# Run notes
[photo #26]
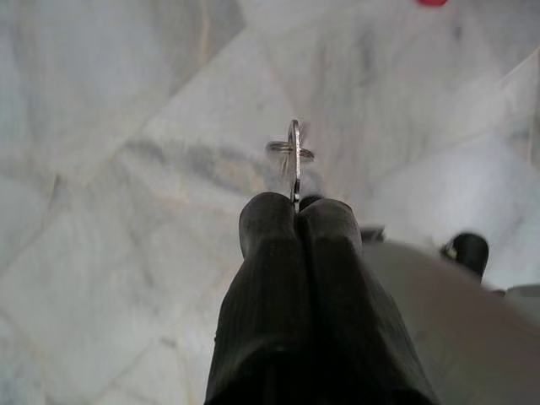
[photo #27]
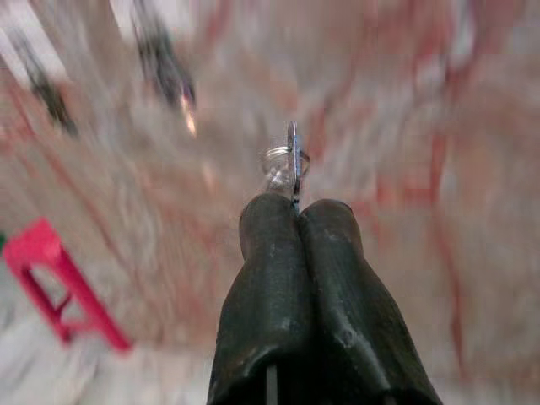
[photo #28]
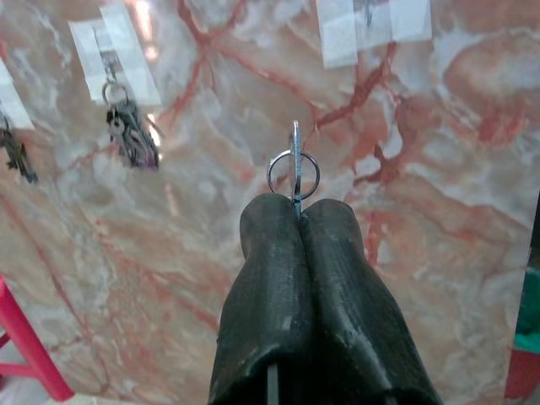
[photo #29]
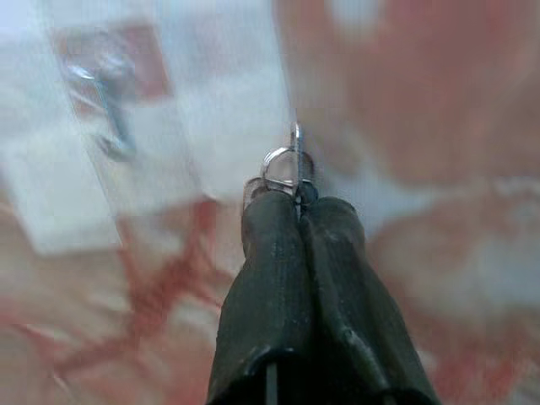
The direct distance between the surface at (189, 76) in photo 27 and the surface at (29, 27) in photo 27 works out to 0.23 metres.
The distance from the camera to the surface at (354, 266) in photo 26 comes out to 0.06 metres.
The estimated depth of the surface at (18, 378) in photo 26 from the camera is 0.68 metres.
